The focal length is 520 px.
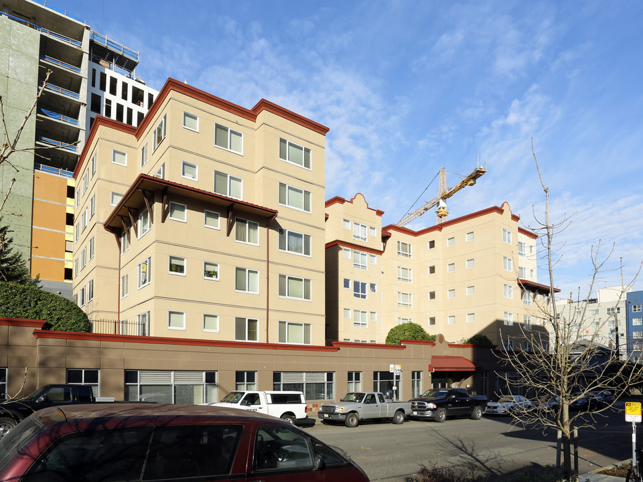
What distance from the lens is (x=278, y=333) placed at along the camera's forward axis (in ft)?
104

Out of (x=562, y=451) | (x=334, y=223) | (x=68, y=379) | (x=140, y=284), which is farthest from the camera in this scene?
(x=334, y=223)

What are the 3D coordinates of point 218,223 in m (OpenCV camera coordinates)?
(-5.92, -0.98, 30.13)

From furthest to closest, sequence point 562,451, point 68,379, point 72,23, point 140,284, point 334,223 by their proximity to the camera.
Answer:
point 72,23 → point 334,223 → point 140,284 → point 68,379 → point 562,451

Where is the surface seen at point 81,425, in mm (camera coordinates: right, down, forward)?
(-2435, 1872, 5300)

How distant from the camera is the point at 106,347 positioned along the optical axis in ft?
78.7

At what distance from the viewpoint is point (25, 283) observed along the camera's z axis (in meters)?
35.9

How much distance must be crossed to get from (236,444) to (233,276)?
24.2 metres

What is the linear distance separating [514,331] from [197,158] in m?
38.2

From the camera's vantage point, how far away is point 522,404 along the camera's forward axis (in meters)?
13.4

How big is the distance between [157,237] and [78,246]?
18608 mm

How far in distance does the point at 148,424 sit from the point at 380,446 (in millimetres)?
13721

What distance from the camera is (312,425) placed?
25.2 metres

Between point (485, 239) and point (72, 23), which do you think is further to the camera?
point (72, 23)

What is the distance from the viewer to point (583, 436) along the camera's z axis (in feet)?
75.0

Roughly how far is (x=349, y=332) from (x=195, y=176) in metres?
21.1

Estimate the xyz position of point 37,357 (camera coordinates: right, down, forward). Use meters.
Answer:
(-12.23, 5.00, 22.47)

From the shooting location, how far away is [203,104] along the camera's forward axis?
3129cm

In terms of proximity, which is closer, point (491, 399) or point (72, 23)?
point (491, 399)

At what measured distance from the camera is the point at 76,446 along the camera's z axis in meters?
5.18

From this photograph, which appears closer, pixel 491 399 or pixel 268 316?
pixel 268 316

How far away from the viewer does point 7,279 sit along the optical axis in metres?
34.1

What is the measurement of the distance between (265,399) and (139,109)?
2370 inches
